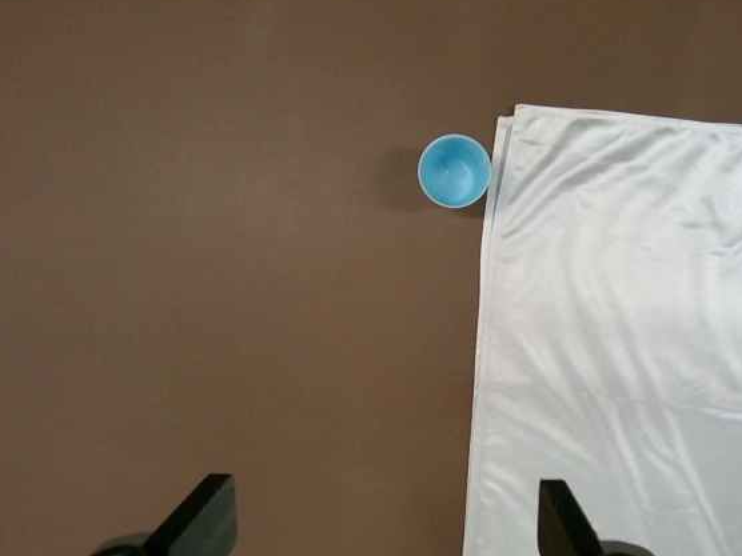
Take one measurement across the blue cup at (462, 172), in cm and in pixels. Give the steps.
Actual size: about 8.1 cm
Edge pixels: (418, 172), (490, 172)
Size in pixels = 490 - 418 = 72 px
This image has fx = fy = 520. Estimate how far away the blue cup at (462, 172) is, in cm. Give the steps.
Distance = focal length * actual size / size in pixels = 520 * 8.1 / 72 = 58.5 cm
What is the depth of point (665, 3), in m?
0.599
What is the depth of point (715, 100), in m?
0.608
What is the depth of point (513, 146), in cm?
61.7
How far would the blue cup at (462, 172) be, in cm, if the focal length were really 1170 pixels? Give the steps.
Distance = focal length * actual size / size in pixels = 1170 * 8.1 / 72 = 131.6 cm
